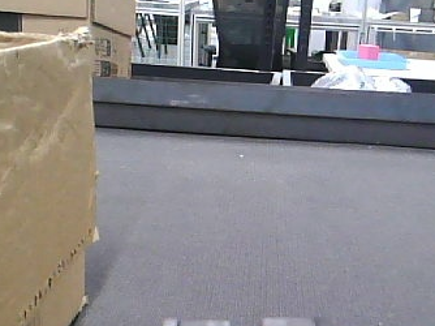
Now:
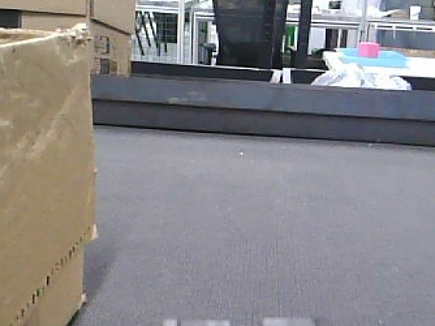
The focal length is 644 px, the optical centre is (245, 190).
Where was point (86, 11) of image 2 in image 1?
[87, 13]
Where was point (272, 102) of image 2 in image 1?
[273, 104]
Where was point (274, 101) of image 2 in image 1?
[274, 103]
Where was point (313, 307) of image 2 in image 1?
[312, 308]
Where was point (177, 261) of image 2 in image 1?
[178, 263]
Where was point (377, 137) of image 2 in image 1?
[376, 139]
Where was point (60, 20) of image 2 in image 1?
[61, 22]
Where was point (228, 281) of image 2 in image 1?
[229, 282]
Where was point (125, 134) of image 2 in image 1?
[126, 137]
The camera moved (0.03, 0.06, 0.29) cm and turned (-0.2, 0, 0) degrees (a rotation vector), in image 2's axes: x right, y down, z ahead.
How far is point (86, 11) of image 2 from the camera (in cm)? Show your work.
Match in image 1: (87, 13)
Lens distortion: small
Corrected for the turn = (87, 13) rotated by (0.2, 0, 0) degrees = (87, 11)
Shift in x = 87 - 86 = 1 px, too small to triangulate
Depth by eye ≈ 109.0 cm
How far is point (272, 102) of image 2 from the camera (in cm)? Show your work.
Match in image 1: (273, 104)
Lens distortion: small
Corrected for the turn = (273, 104) rotated by (0.2, 0, 0) degrees = (273, 102)
Shift in x = 273 - 272 = 1 px, too small to triangulate
Depth by eye ≈ 106.1 cm
